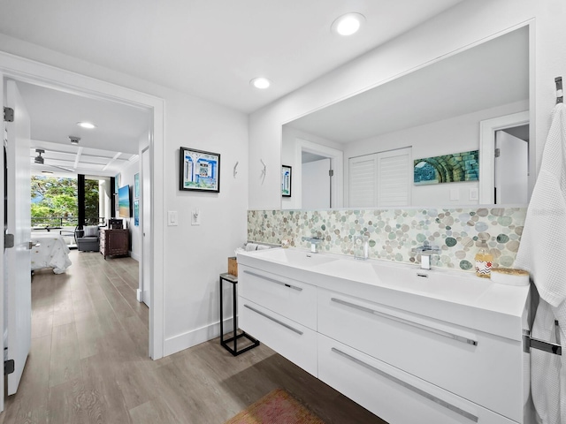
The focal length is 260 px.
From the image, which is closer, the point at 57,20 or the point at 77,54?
the point at 57,20

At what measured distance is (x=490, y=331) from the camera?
81 cm

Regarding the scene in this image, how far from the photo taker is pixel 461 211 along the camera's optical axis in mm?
1352

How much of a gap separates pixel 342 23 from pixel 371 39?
0.25 m

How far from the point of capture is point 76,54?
1738mm

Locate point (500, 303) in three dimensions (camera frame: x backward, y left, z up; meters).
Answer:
(-0.88, -0.74, -0.31)

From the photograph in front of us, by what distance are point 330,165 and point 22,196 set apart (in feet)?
7.48

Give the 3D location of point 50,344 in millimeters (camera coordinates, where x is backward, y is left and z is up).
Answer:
(-2359, 2121, -1208)

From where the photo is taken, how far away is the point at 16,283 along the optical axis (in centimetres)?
170

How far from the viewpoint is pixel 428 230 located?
4.80 feet

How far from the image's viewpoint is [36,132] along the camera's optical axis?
3561 mm

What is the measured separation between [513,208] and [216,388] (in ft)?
6.76

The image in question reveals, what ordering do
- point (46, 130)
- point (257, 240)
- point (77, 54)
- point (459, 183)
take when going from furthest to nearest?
point (46, 130), point (257, 240), point (77, 54), point (459, 183)

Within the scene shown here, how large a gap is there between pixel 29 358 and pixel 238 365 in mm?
1734

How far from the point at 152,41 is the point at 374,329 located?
2041mm

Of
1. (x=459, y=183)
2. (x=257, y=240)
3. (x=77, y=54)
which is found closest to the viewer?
(x=459, y=183)

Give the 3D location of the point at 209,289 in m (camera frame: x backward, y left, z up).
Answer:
(-2.46, 0.70, -0.74)

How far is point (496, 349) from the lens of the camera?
80 cm

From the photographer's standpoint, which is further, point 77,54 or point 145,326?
point 145,326

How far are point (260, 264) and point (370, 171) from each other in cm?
96

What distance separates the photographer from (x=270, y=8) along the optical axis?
1348mm

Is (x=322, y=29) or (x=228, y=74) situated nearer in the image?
(x=322, y=29)

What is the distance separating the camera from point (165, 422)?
151 cm
